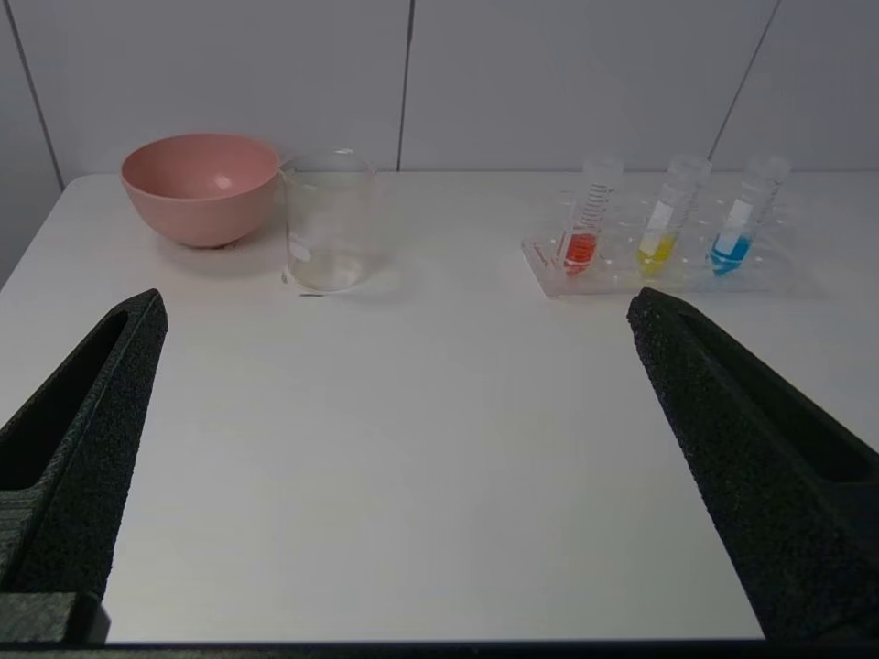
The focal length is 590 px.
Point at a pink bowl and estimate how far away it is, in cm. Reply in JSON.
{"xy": [196, 177], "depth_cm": 60.9}
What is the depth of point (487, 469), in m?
0.39
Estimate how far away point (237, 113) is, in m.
0.66
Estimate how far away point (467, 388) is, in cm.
44.1
